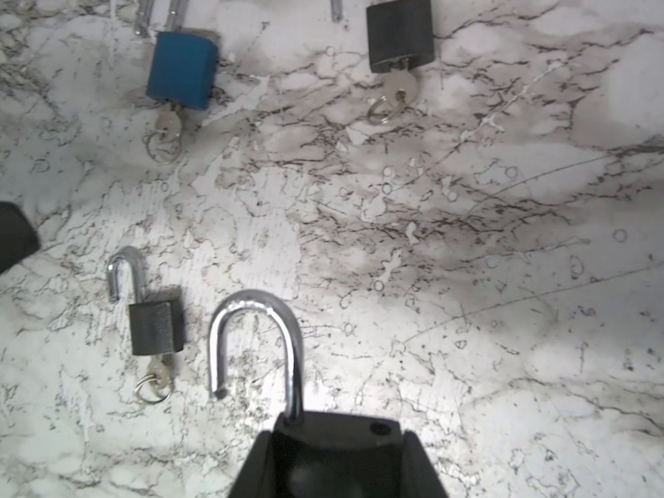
**Am I right that pixel (106, 197) is closer to the camera than pixel (386, 364), or not? Answer yes or no.**
No.

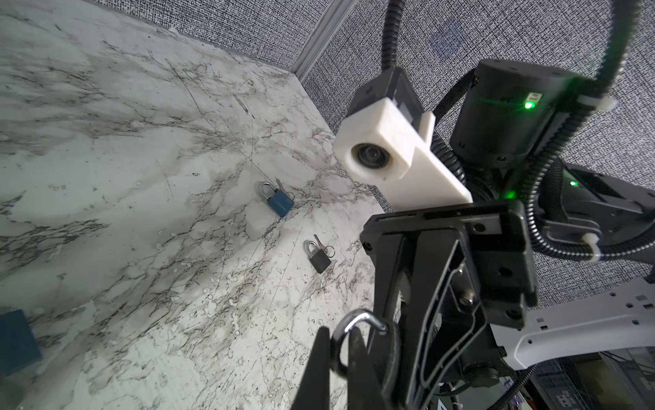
**Am I right that pixel (477, 293) is closer to the camera than pixel (230, 376), or not? Answer yes or no.**
Yes.

